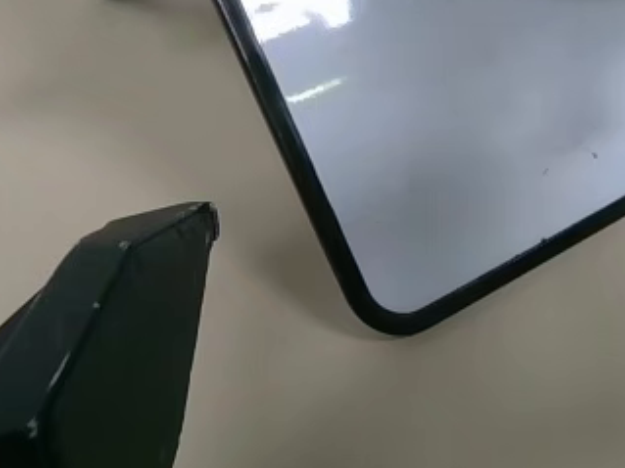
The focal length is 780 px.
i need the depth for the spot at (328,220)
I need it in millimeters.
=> Approx. 166 millimeters
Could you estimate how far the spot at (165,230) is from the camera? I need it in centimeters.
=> Approx. 9.0 centimeters
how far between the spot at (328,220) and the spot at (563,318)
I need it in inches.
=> Approx. 2.3 inches
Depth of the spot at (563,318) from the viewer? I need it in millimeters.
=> Approx. 176 millimeters
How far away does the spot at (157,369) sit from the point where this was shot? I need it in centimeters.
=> Approx. 8.6 centimeters
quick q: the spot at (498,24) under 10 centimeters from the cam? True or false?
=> False
